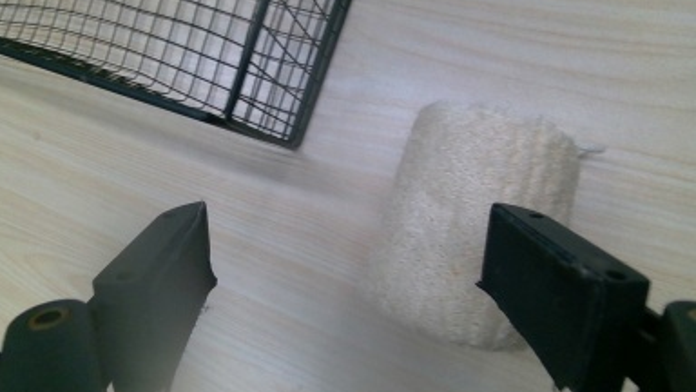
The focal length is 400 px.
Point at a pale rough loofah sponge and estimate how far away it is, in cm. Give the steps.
Position in the image: (483, 156)
Endpoints: (435, 336), (509, 116)
Apparent size = √((509 − 435)² + (336 − 116)²) = 232 px
Physical size ≈ 7.5 cm
Depth = focal length × physical size / apparent size = 400 × 7.5 / 232 = 12.9 cm
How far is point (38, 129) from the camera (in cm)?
26.1
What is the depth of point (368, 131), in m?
0.195
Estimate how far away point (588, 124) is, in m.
0.167
